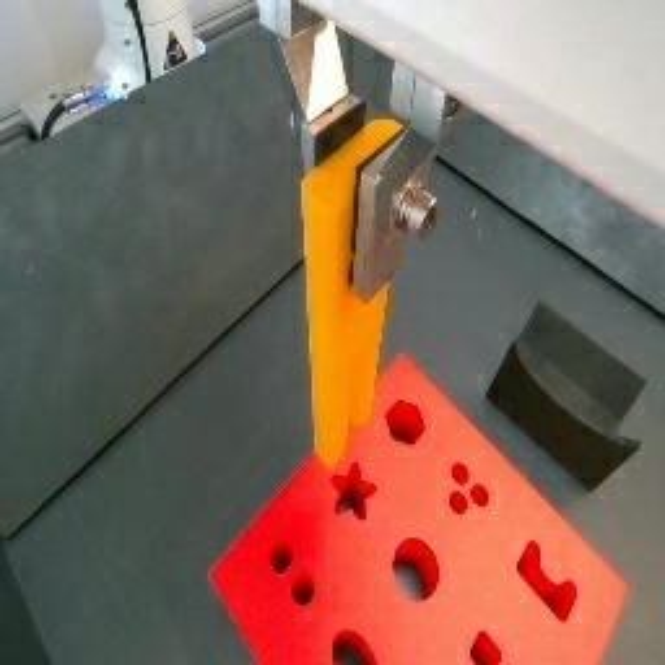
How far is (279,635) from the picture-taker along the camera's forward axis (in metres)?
0.288

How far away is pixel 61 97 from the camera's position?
1.971ft

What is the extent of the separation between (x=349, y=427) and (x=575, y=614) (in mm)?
199

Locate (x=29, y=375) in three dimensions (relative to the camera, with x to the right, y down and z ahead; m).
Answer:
(-0.259, 0.026, 0.354)

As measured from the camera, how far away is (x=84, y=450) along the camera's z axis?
38.4 cm

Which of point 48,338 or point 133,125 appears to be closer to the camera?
point 48,338

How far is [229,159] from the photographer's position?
1.484 feet

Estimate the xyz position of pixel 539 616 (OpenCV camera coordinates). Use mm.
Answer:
(158, 156, 297)

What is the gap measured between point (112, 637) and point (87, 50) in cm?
66.1

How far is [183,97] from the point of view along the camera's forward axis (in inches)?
16.45

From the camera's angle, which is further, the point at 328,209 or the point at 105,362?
the point at 105,362

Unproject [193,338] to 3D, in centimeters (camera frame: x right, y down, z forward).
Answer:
(-14.2, 0.3, 44.1)

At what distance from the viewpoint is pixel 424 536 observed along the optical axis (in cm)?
32.2

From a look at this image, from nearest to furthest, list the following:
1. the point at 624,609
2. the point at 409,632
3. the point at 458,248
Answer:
the point at 409,632, the point at 624,609, the point at 458,248

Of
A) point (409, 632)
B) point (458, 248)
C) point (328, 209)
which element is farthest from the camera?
point (458, 248)

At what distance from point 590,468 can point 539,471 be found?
0.044 metres

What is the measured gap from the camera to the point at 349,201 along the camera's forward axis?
0.408ft

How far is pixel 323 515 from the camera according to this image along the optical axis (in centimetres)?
32.8

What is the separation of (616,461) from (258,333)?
14.29 inches

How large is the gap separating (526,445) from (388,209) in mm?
370

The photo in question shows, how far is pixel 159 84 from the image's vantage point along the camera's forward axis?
0.403 metres

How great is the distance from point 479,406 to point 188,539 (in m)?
0.307

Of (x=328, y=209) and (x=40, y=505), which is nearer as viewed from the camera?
(x=328, y=209)
